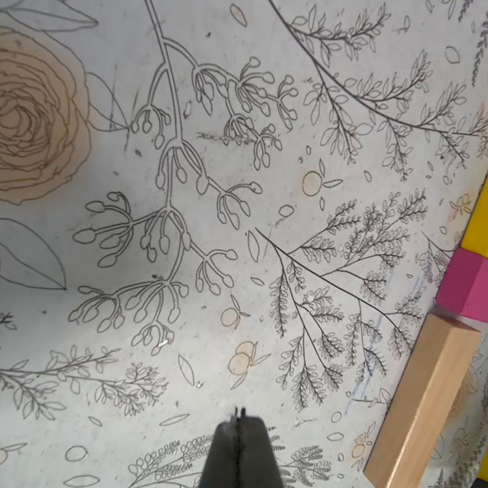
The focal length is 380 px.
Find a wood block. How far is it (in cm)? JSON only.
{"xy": [448, 342], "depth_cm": 19.5}
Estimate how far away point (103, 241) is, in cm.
11.1
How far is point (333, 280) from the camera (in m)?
0.164
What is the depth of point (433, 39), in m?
0.154
